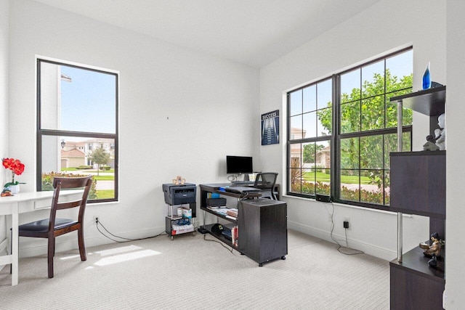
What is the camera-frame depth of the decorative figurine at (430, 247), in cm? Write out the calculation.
Edge pixels: (423, 253), (443, 241)
Actual size across the line of sight ≈ 14.3 cm
Size in the image = √((443 − 423)² + (253 − 241)²) = 23 px
Focal length ≈ 230 px
Distance from the camera = focal length × actual size / size in the image = 230 × 14.3 / 23 = 143.0 cm
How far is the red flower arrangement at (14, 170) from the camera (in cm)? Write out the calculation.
Edge pixels: (13, 158), (13, 185)
Actual size across the line of sight ≈ 29.7 cm
Size in the image = 185 − 158 = 27 px
Distance from the camera = focal length × actual size / size in the image = 230 × 29.7 / 27 = 253.0 cm
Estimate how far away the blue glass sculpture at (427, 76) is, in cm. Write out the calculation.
Edge pixels: (427, 63), (428, 89)
Actual size across the line of sight ≈ 15.1 cm
Size in the image = √((428 − 427)² + (89 − 63)²) = 26 px
Distance from the camera = focal length × actual size / size in the image = 230 × 15.1 / 26 = 133.6 cm
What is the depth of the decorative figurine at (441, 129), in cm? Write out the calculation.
Edge pixels: (440, 114), (440, 150)
Actual size across the line of sight ≈ 21.2 cm
Size in the image = 150 − 114 = 36 px
Distance from the camera = focal length × actual size / size in the image = 230 × 21.2 / 36 = 135.4 cm
